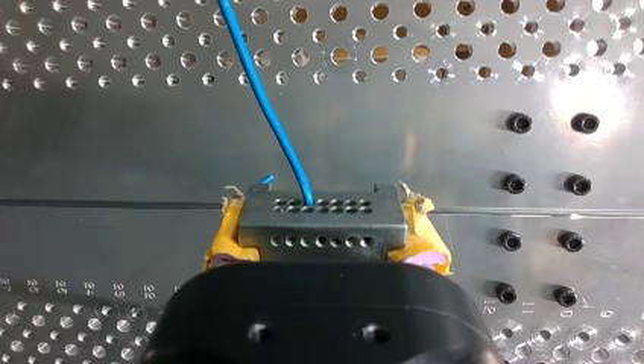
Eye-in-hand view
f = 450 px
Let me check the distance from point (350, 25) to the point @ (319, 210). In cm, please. About 13.3 centimeters
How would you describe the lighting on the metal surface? Bright, with some reflective glare
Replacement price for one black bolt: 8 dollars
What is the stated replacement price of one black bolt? 8 dollars
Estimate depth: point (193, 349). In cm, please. About 7.1 centimeters
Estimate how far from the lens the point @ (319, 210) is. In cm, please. About 12.5 centimeters
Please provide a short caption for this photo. Robotic gripper above a perforated metal plate
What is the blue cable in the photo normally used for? Carrying electrical power or signals
